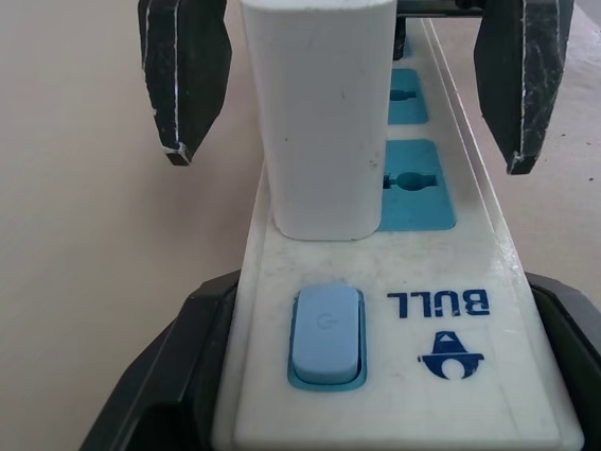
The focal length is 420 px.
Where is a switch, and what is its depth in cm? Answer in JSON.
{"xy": [328, 337], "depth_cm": 7.1}
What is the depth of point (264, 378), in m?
0.069
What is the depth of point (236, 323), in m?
0.077
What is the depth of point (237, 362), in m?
0.071
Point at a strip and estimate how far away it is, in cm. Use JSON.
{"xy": [459, 346], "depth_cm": 7.2}
